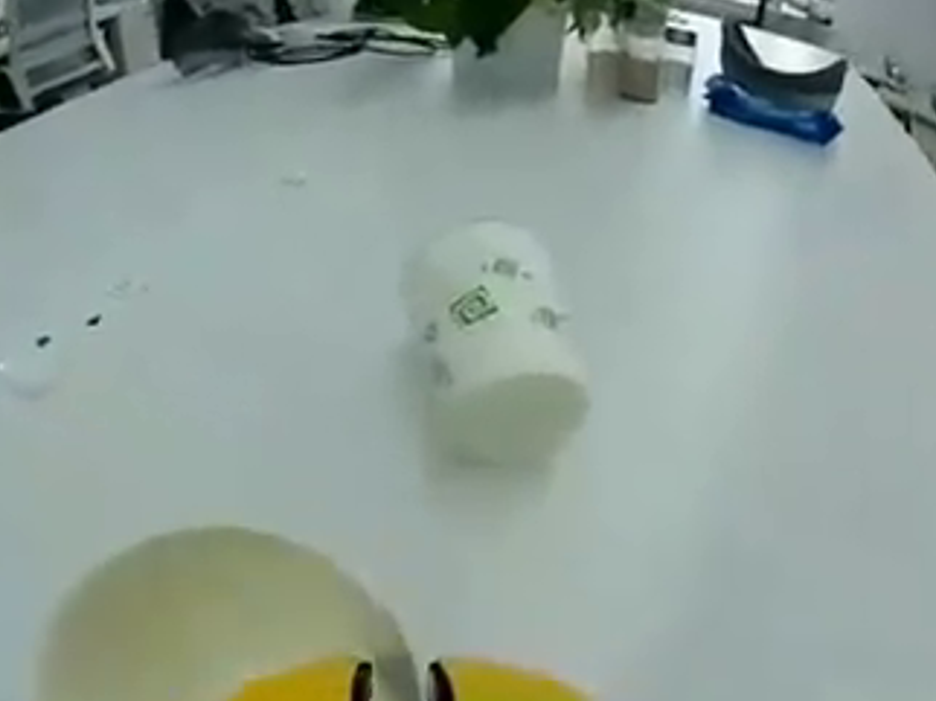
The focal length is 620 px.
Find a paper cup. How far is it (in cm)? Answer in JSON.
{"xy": [510, 399], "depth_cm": 21.5}
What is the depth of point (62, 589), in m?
0.200
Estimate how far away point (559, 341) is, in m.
0.222
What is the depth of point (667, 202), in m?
0.423
